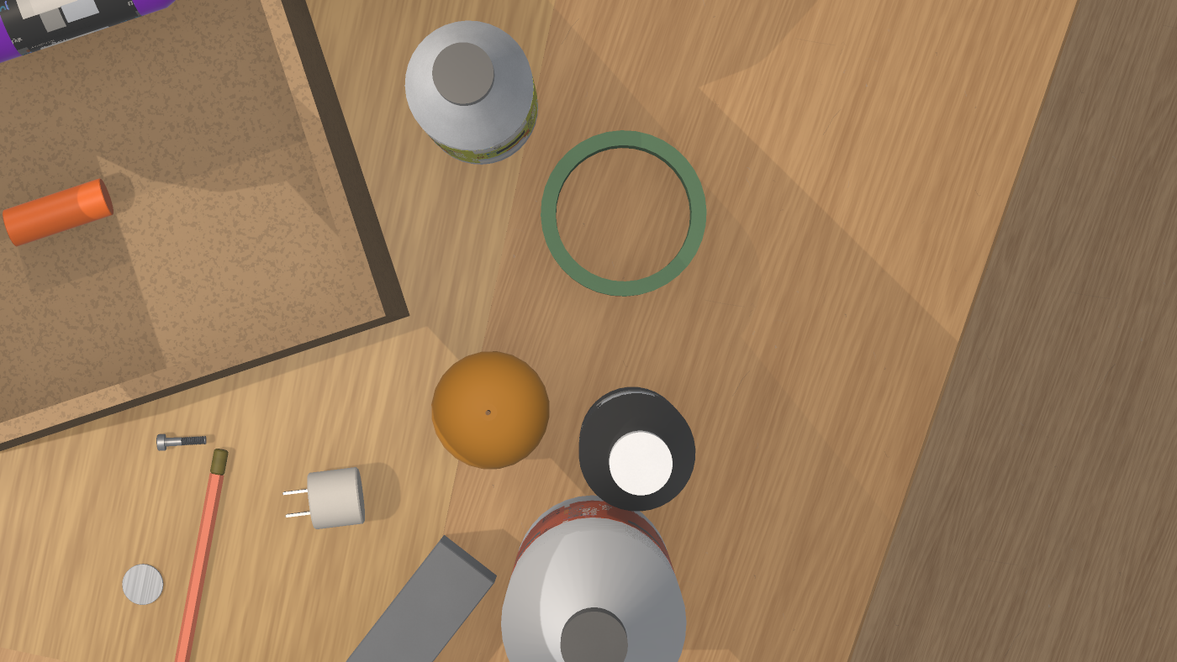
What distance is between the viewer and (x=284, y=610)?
1.415 meters

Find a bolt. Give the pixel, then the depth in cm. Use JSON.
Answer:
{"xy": [178, 441], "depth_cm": 140.7}

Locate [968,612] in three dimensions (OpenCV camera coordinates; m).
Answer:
(0.332, 0.247, 2.182)

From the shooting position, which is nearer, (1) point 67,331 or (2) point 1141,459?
(1) point 67,331

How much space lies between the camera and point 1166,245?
2.180 m

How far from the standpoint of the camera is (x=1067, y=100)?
85.79 inches

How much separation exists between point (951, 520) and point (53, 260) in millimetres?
1011

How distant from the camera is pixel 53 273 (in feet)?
4.627

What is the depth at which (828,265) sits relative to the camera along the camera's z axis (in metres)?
1.414

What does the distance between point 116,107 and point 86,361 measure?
145 millimetres

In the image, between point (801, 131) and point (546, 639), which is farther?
point (801, 131)

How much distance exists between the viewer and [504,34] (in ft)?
4.172

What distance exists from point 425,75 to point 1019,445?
1.062 meters

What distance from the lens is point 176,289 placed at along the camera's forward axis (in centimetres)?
141.0

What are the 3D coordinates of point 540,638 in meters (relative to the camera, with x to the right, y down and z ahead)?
(-0.022, 0.142, 1.147)

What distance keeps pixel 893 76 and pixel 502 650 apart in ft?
1.293

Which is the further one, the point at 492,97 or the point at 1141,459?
the point at 1141,459

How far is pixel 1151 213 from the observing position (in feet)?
7.151
